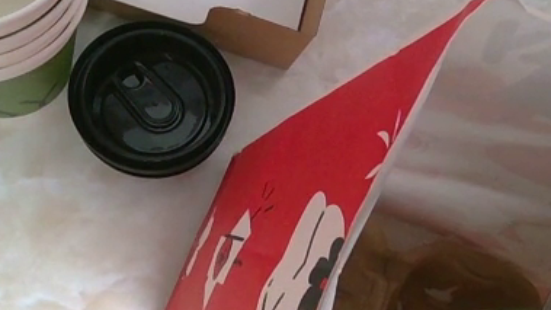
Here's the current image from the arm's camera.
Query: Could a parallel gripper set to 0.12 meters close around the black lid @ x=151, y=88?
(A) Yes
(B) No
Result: (A) Yes
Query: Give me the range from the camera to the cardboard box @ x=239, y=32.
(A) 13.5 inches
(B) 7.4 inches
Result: (A) 13.5 inches
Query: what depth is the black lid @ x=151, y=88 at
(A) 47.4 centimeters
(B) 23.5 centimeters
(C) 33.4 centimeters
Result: (C) 33.4 centimeters
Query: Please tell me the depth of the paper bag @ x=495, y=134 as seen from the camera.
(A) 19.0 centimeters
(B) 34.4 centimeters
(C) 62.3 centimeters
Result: (A) 19.0 centimeters
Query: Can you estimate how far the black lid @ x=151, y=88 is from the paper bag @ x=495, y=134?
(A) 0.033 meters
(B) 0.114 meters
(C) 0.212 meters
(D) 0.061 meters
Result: (C) 0.212 meters
